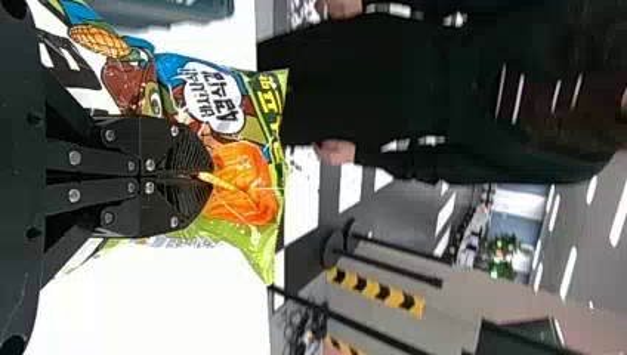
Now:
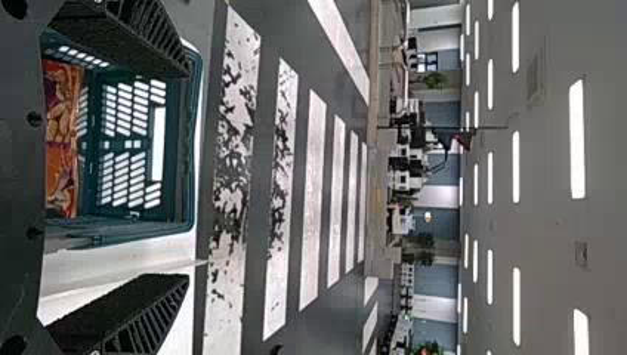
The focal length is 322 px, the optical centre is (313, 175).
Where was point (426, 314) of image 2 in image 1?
[508, 209]
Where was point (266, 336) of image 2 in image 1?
[342, 210]
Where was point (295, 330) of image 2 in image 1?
[368, 209]
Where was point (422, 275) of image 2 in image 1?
hidden
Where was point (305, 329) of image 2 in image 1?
[378, 209]
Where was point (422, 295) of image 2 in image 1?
[506, 191]
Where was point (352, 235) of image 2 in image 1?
hidden
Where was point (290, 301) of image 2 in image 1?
[365, 181]
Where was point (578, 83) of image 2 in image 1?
out of view
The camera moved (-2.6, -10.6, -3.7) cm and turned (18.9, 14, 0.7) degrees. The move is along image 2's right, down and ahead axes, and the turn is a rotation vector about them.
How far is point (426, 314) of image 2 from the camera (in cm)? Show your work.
Same point in image 1: (508, 209)
Lens distortion: small
With the camera's turn undone = (508, 209) rotated by (-18.9, -14, -0.7) degrees = (425, 312)
Parallax in y = 312 - 314 = -2 px, too small to triangulate
Depth ≈ 1503.8 cm
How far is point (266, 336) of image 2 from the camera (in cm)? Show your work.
Same point in image 1: (342, 210)
Lens distortion: small
With the camera's turn undone = (342, 210) rotated by (-18.9, -14, -0.7) degrees = (262, 327)
Parallax in y = 327 - 336 = -9 px, too small to triangulate
Depth ≈ 255.7 cm
